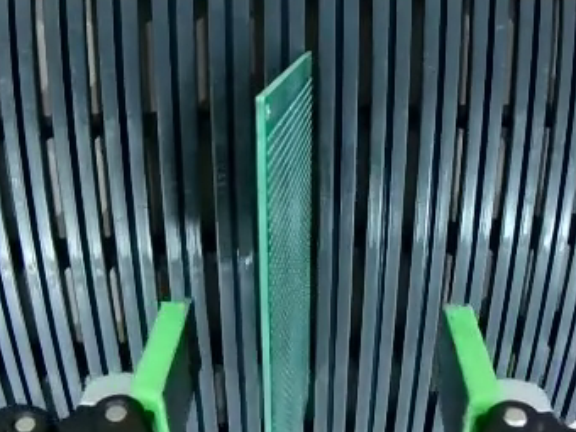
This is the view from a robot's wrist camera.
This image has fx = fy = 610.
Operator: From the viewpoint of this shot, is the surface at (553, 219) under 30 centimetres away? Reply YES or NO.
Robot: YES
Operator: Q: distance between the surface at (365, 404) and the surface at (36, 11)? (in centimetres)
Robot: Around 17.6 centimetres, point to point.
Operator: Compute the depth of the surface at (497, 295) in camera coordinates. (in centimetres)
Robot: About 20.8 centimetres from the camera.
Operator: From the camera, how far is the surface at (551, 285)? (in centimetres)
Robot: I'd estimate 20.9 centimetres.
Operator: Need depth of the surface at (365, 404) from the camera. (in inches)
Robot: It's roughly 8.7 inches from the lens.
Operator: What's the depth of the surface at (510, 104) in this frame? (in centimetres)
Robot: The camera is 18.4 centimetres from the surface at (510, 104).
